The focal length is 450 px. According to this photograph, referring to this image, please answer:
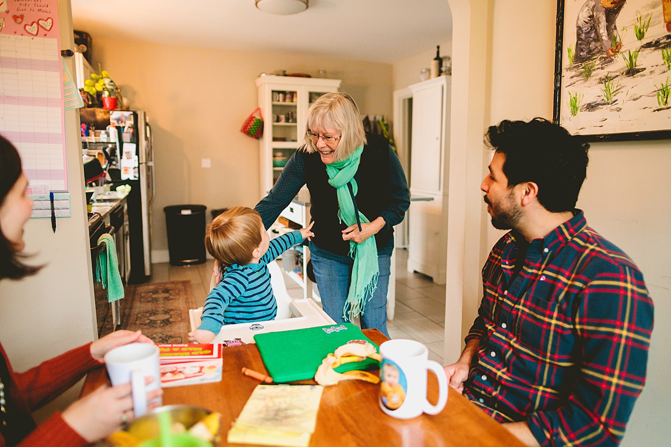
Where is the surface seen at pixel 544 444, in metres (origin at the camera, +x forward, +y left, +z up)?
(0.92, -0.42, -0.45)

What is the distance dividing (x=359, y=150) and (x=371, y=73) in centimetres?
480

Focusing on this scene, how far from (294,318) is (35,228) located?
3.12ft

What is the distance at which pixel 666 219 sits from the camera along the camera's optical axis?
1.27 meters

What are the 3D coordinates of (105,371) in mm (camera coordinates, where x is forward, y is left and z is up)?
(961, 486, -314)

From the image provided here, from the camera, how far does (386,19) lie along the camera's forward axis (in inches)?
171

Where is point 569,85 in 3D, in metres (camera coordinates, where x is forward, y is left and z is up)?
(1.52, -0.78, 0.46)

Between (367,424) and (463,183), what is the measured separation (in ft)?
4.47

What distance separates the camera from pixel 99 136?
4281 millimetres

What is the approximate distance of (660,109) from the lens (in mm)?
1245

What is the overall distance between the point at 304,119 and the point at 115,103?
2.10 m

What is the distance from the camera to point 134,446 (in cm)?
56

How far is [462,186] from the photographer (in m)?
1.94

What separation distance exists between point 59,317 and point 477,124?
1.76 meters

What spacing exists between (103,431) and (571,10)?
172cm

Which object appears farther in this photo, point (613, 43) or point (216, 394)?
point (613, 43)

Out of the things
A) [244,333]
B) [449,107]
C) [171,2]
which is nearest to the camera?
[244,333]

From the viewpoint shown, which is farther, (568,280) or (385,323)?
(385,323)

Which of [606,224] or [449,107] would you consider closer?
[606,224]

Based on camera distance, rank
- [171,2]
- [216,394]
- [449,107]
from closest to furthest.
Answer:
1. [216,394]
2. [171,2]
3. [449,107]

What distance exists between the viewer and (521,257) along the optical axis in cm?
116

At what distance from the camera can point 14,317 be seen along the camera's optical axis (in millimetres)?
1547

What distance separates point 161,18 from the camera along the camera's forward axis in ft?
14.1
